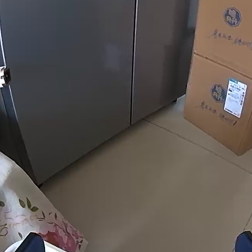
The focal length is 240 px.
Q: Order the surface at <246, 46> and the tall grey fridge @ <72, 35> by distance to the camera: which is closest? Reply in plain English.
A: Going with the tall grey fridge @ <72, 35>.
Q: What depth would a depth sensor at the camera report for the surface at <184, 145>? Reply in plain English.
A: About 86.9 cm from the camera.
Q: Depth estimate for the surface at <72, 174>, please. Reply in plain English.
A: 72.6 cm, roughly.
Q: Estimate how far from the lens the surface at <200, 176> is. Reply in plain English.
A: 73.4 cm.
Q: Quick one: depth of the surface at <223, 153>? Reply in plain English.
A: Looks like 83.6 cm.
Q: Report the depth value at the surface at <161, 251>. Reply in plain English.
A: I'd estimate 51.2 cm.
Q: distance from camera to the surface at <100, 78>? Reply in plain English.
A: Close to 66.9 cm.
